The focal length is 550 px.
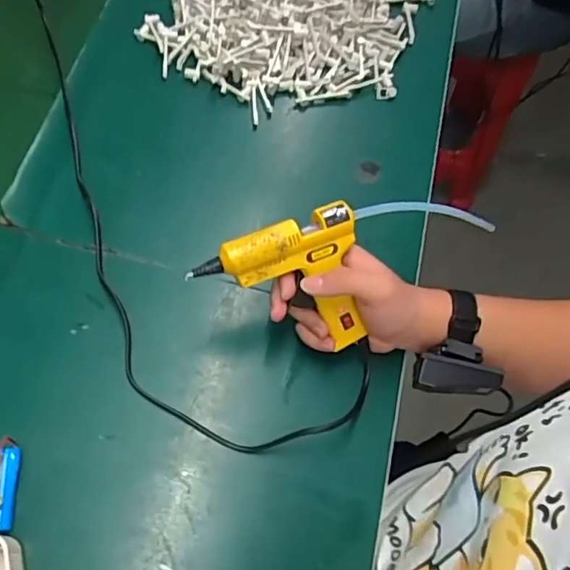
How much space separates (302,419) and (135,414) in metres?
0.153

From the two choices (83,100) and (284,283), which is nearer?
(284,283)

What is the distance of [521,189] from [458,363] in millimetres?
1353

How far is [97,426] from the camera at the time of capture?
469mm

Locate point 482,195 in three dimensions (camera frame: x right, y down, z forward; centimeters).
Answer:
(56.5, -25.1, 169.7)

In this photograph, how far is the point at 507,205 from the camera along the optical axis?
5.494 ft

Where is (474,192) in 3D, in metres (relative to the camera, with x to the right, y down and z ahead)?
(0.500, -0.241, 1.565)

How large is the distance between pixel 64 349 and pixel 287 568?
28.6cm

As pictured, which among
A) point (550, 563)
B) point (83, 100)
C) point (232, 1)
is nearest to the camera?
point (550, 563)

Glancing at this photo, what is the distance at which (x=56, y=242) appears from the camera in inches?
21.82

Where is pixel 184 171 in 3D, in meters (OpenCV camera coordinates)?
(-0.118, -0.130, 0.644)

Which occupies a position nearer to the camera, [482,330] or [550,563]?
[550,563]

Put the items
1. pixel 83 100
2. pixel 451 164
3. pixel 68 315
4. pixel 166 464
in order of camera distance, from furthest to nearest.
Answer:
pixel 451 164
pixel 83 100
pixel 68 315
pixel 166 464

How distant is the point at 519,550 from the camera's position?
1.025 feet

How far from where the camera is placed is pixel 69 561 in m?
0.415

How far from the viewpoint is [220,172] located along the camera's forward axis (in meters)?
0.652

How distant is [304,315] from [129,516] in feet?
0.775

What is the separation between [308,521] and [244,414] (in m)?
0.109

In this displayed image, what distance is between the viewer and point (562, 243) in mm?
1676

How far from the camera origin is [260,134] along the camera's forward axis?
66.5 centimetres

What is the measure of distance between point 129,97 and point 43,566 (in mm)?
509

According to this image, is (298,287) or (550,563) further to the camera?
(298,287)

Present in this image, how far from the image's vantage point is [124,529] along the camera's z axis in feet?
1.440
